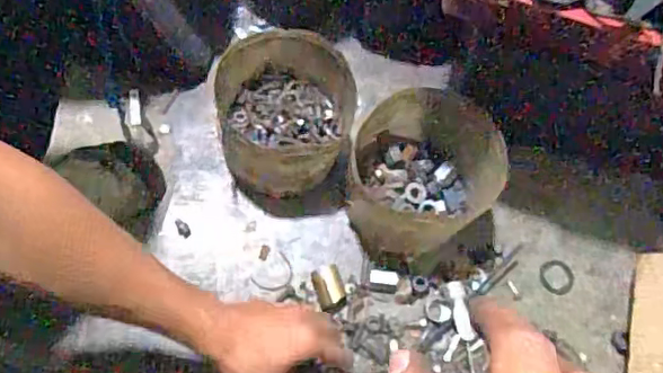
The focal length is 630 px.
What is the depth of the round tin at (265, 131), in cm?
71.0
